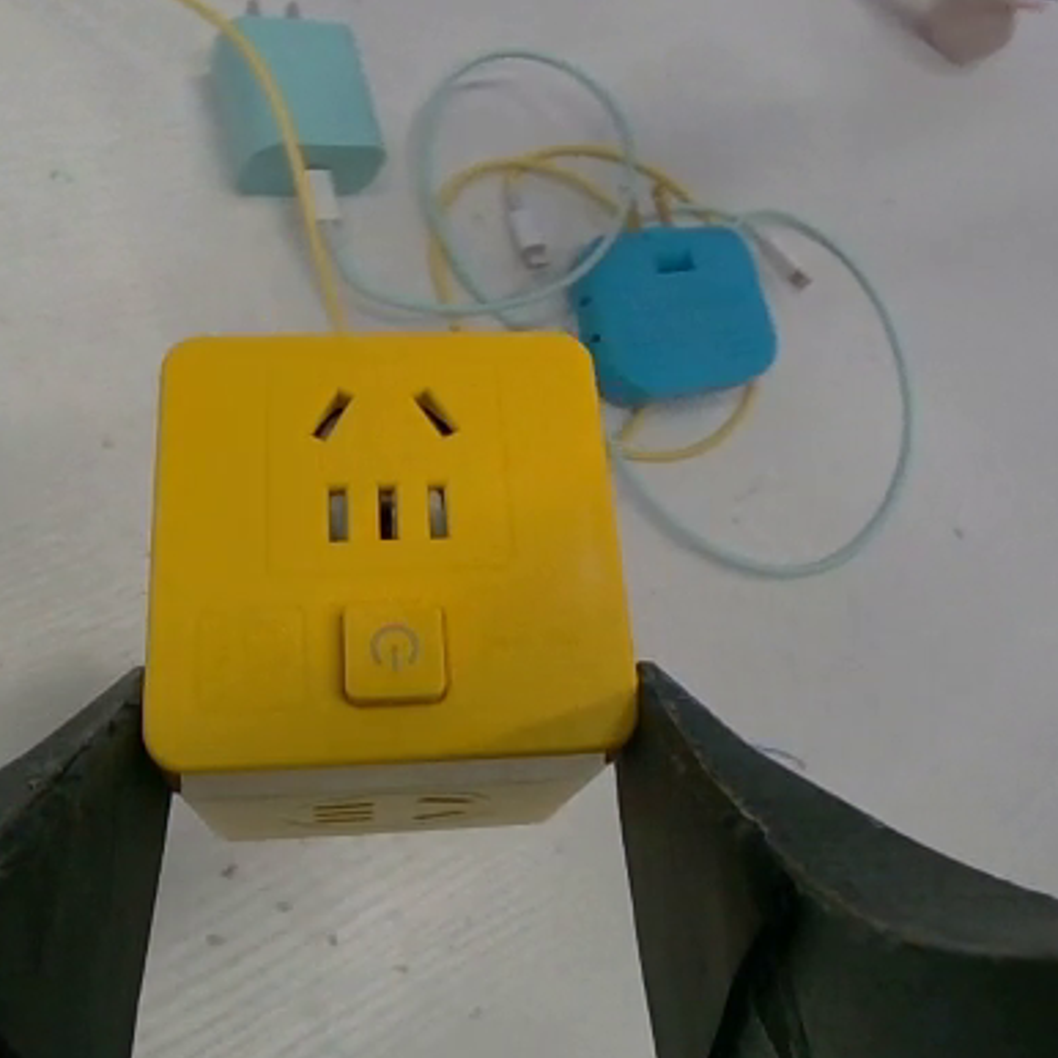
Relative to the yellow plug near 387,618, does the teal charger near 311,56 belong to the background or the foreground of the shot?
The background.

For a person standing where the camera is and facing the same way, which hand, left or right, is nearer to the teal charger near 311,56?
Left.

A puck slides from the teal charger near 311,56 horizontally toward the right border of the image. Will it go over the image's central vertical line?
Yes.

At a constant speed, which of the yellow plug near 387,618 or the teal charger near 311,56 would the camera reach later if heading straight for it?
The teal charger.

